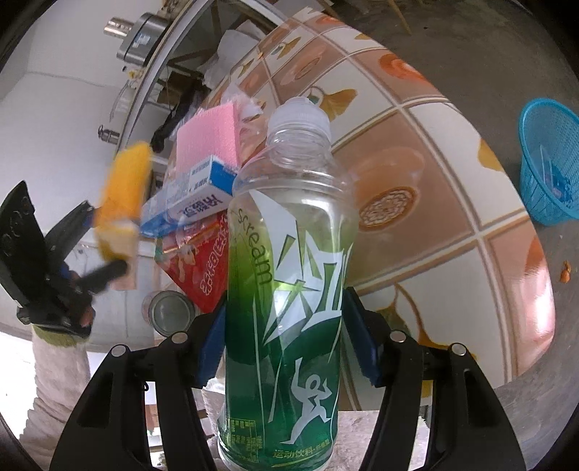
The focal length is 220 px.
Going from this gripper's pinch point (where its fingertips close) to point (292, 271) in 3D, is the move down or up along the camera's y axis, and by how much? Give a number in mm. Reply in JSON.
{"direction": "up", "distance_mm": 24}

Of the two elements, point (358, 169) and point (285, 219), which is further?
point (358, 169)

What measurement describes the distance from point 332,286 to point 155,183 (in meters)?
1.625

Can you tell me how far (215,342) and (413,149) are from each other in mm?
145

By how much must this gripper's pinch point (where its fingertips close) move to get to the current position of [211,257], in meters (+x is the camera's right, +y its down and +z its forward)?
(-0.087, -0.016, 0.115)

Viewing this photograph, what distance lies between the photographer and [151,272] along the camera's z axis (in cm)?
169.2

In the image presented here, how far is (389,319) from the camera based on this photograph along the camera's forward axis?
0.105 meters

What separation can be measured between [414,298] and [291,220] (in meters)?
0.075

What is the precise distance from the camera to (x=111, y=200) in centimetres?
11.3

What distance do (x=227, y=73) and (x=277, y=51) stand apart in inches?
8.66

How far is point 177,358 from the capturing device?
6.2 centimetres

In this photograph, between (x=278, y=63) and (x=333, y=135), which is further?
(x=278, y=63)

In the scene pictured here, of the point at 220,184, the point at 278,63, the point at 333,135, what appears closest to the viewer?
the point at 333,135

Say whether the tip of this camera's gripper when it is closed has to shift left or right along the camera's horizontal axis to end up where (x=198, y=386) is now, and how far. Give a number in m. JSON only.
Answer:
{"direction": "left", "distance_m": 0.031}

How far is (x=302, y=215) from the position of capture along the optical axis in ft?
0.292

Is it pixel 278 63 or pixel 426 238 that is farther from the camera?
pixel 278 63

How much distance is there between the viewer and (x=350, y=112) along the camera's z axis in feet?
0.489

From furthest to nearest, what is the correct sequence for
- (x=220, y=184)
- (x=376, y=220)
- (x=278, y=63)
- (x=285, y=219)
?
1. (x=278, y=63)
2. (x=220, y=184)
3. (x=376, y=220)
4. (x=285, y=219)

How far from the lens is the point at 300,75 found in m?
0.207

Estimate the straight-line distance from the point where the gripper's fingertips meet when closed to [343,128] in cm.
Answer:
13.0

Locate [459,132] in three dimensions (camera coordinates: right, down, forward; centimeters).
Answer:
(10.6, -6.6, 9.4)

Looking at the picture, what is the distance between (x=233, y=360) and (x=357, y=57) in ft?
0.827

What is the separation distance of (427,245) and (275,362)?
91 millimetres

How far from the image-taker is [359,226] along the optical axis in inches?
5.12

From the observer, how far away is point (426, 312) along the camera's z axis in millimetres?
92

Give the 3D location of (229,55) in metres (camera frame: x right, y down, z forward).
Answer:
(-0.359, -1.150, 1.005)

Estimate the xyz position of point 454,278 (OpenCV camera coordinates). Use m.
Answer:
(0.082, 0.019, 0.085)
